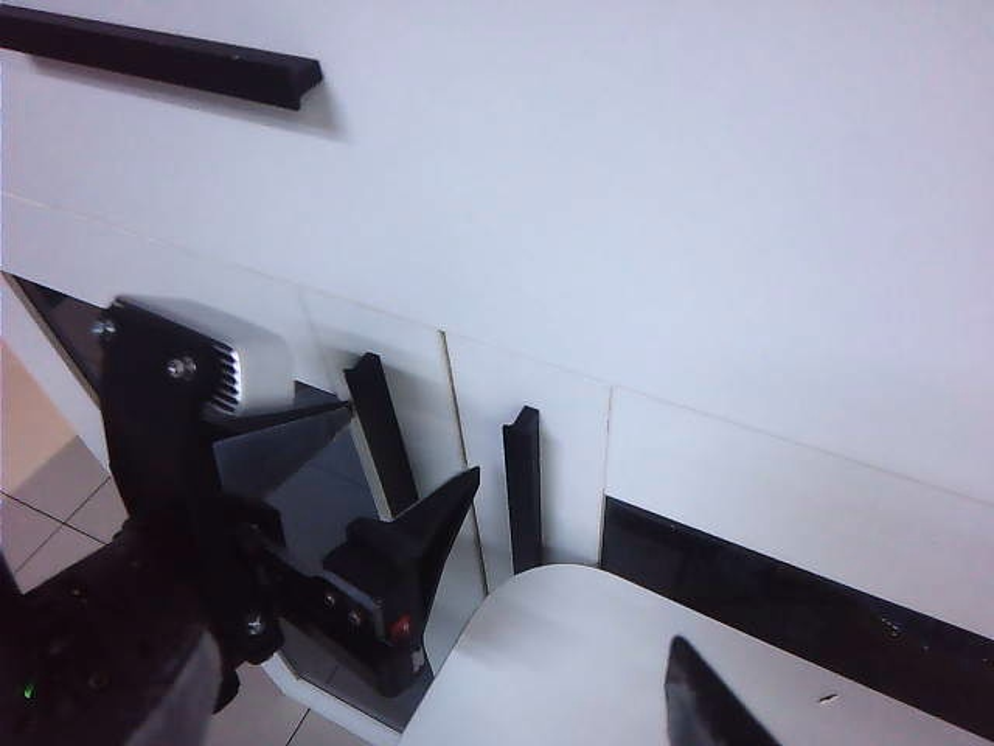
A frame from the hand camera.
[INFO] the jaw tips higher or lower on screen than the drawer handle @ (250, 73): Lower.
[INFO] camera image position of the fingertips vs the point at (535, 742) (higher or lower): Higher.
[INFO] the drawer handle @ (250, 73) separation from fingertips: 183 mm.
